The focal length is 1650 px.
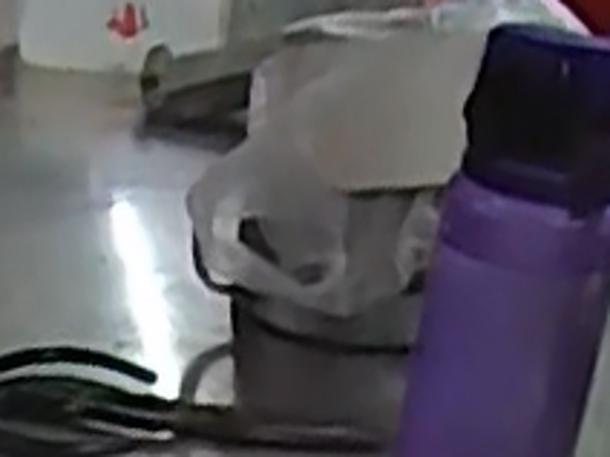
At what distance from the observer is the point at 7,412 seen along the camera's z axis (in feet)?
2.577

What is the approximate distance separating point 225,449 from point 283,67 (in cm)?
21.1

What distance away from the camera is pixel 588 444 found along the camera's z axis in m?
0.797

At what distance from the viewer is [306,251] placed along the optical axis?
2.917ft

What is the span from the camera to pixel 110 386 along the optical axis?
32.72 inches

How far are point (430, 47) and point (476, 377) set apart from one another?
21.8 centimetres

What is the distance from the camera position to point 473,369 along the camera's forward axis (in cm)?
70.8

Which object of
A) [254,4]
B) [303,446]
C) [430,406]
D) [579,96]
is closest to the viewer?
[579,96]

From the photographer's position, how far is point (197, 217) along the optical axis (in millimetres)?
858

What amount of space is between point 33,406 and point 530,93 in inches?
11.72

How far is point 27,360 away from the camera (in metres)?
0.830

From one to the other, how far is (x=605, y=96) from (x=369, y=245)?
30.5cm

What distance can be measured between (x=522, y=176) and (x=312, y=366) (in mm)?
285

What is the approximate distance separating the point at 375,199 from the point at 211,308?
4.78 inches

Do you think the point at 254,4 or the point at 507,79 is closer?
the point at 507,79

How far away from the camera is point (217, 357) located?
91.9cm

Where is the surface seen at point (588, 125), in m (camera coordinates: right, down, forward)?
(0.107, -0.039, 0.641)

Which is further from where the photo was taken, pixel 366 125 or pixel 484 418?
pixel 366 125

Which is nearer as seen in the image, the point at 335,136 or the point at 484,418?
the point at 484,418

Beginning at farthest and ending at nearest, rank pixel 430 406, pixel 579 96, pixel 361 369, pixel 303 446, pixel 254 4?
pixel 254 4 → pixel 361 369 → pixel 303 446 → pixel 430 406 → pixel 579 96

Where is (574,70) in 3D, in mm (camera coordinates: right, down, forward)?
(103, -61, 649)

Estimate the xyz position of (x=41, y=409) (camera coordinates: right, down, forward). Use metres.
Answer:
(-0.128, 0.088, 0.797)

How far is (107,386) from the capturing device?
2.724ft
